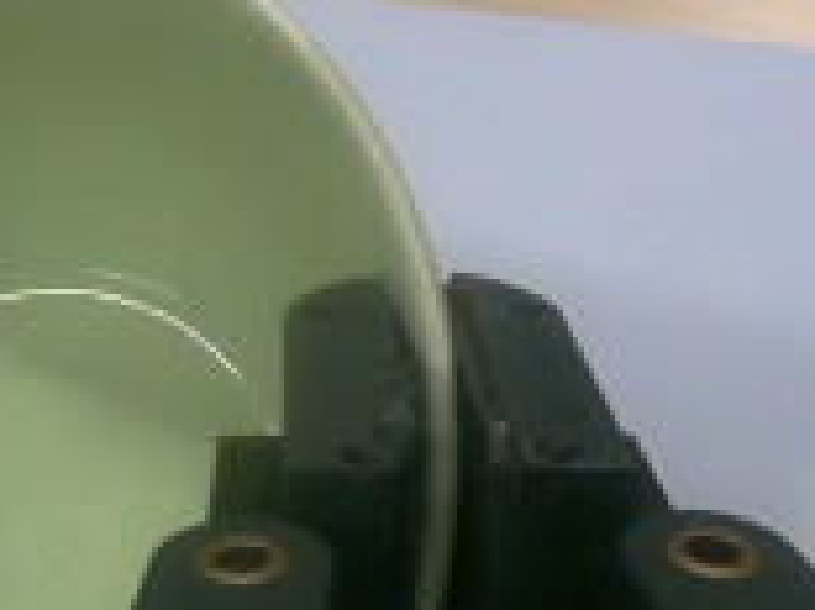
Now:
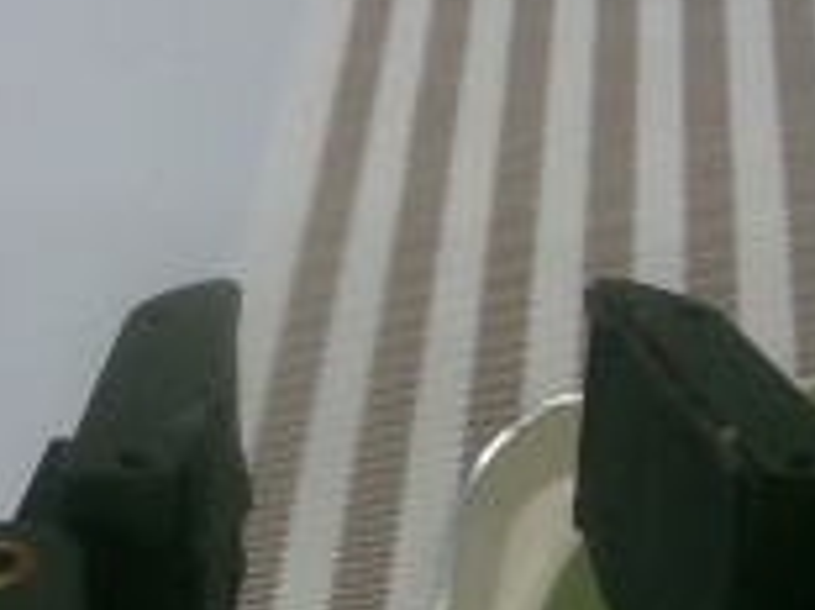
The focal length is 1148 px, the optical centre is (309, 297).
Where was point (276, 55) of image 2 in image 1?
out of view
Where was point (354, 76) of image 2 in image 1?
out of view
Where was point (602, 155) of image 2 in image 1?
out of view
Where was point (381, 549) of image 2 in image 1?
out of view
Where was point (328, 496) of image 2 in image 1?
out of view
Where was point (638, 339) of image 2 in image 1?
on the gripper
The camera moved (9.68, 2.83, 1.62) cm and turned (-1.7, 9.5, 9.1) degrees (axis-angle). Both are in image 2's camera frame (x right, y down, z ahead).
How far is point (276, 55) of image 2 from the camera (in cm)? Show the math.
Same point in image 1: out of view, so can't triangulate
Depth by eye: about 32.3 cm
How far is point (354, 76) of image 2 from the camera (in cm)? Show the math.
Same point in image 1: out of view, so can't triangulate
Depth by eye: about 31.2 cm
